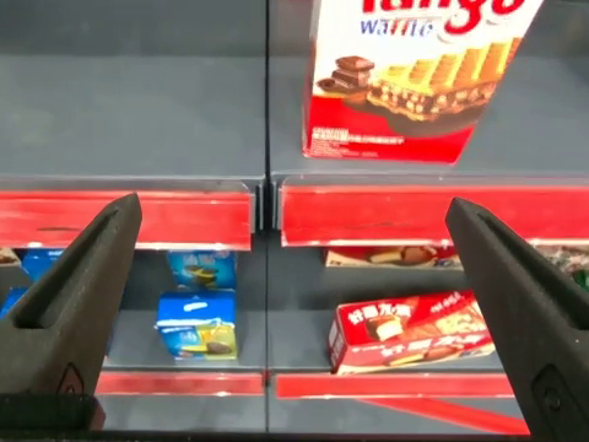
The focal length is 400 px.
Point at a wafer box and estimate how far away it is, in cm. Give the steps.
Location: (412, 55)
Edges: (310, 73), (498, 81)
Size in pixels = sqrt((498 - 310)**2 + (81 - 73)**2) = 188 px
True size ~ 10.0 cm
Depth = focal length * true size / size in pixels = 400 * 10.0 / 188 = 21.3 cm
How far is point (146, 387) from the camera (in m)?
0.593
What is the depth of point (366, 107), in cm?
22.9
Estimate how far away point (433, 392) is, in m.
0.592
